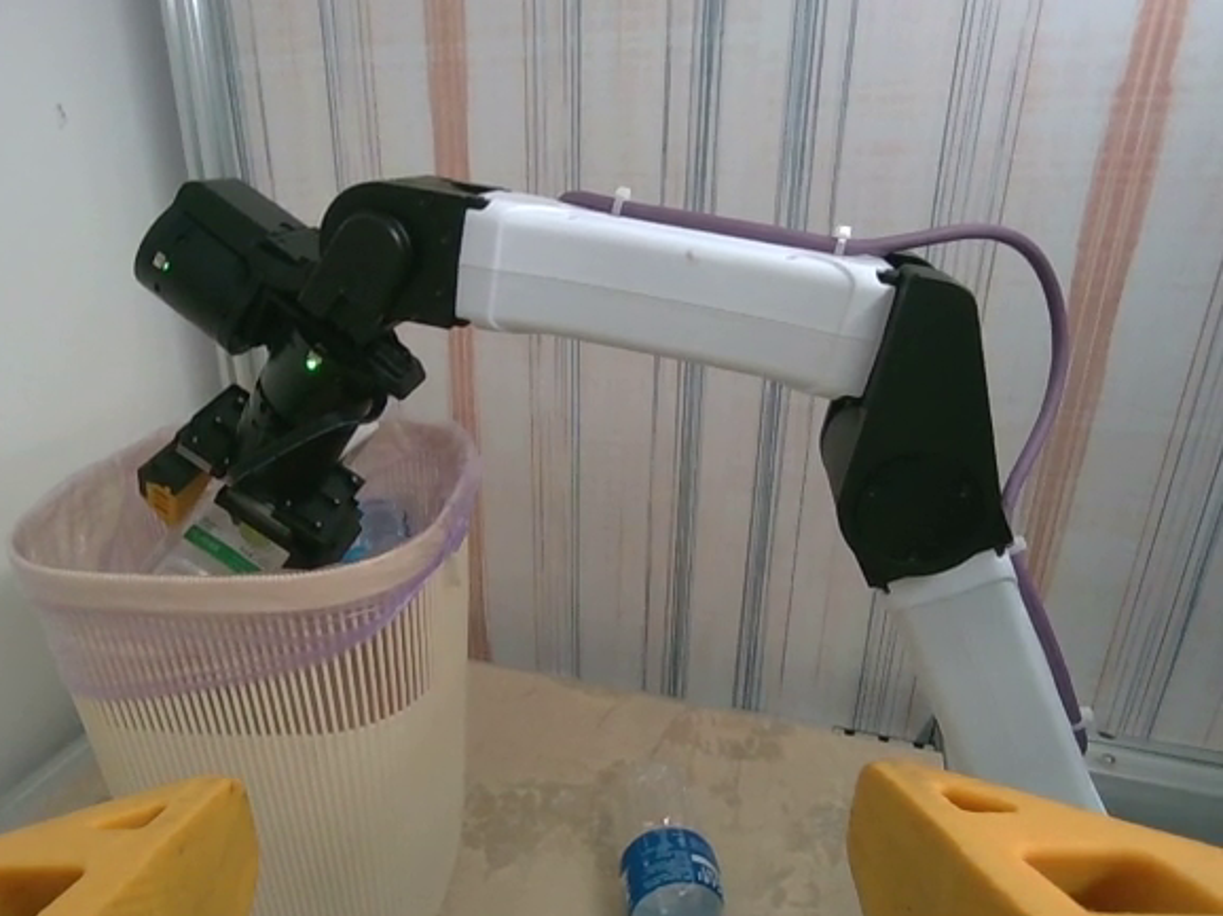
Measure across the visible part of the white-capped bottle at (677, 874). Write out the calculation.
True size ≈ 6.4 cm
Opposite edges: (622, 886), (717, 867)
Size in pixels = √((717 − 622)² + (886 − 867)²) = 97 px
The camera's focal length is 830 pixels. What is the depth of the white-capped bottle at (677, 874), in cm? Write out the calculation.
Distance from the camera = focal length × true size ÷ size in pixels = 830 × 6.4 ÷ 97 = 54.8 cm
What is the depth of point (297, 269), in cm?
38.7
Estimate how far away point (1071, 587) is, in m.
0.69
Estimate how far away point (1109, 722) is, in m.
0.73
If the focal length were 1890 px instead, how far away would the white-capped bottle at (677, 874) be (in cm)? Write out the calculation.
Distance from the camera = focal length × true size ÷ size in pixels = 1890 × 6.4 ÷ 97 = 124.7 cm
